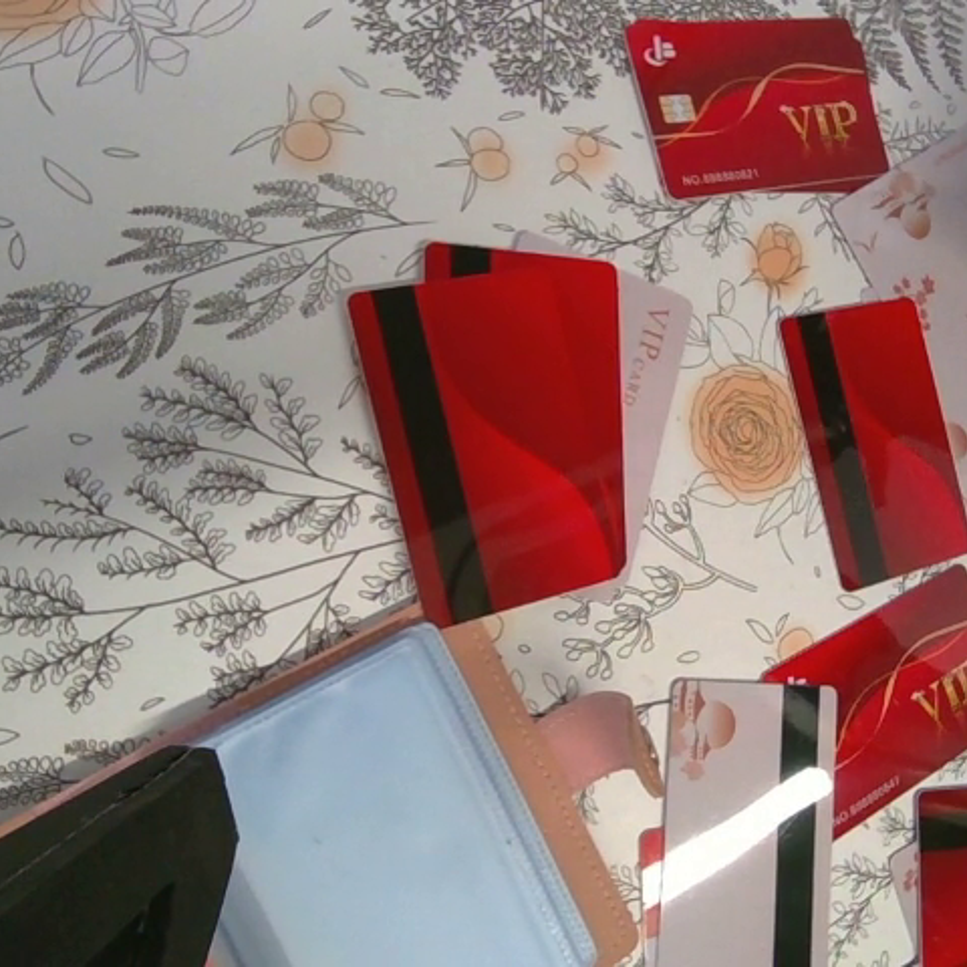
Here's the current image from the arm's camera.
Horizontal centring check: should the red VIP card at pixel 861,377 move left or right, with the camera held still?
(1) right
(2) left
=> 2
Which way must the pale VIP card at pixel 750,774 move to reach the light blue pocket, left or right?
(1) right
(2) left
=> 2
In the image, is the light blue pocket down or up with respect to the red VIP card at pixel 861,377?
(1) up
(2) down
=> 2
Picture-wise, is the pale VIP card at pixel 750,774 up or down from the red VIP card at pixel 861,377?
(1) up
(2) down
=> 2
